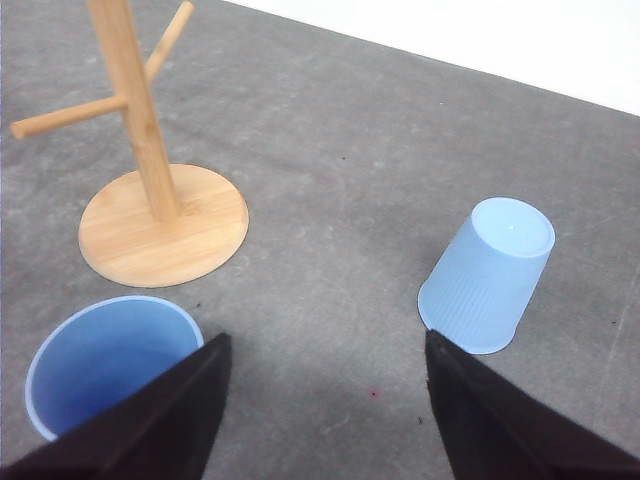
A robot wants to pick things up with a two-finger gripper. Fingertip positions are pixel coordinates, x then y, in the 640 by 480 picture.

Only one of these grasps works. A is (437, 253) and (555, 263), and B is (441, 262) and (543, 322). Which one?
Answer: A

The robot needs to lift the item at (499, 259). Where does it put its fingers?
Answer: [[439, 234], [551, 290]]

